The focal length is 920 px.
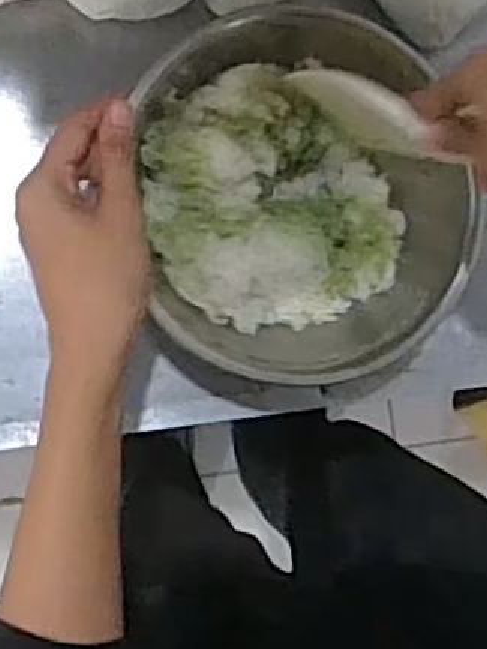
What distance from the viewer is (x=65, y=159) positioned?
42.7 cm

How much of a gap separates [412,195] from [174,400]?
17.9 centimetres

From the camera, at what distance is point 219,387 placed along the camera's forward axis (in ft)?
1.779

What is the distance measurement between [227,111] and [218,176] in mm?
38

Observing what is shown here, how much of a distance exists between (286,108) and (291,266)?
86mm

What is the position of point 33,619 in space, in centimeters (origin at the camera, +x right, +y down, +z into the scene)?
(-8.9, 12.3, 40.2)

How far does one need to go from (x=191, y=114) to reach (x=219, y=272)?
0.283 feet

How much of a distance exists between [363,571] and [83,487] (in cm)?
19.8

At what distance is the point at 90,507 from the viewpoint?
0.415 metres

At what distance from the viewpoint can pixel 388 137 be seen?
1.659ft

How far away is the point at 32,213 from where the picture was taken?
421mm

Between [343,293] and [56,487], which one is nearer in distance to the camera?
[56,487]

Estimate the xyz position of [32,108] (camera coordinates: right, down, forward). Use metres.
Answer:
(-0.125, -0.128, 0.527)

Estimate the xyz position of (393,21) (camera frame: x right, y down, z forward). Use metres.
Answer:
(0.088, -0.177, 0.527)

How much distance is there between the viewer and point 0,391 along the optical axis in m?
0.526

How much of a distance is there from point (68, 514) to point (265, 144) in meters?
0.214

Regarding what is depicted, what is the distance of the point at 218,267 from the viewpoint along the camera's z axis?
496mm

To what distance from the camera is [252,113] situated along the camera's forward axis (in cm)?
48.8

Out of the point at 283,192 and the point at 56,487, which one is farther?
the point at 283,192

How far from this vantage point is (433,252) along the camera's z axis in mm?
518
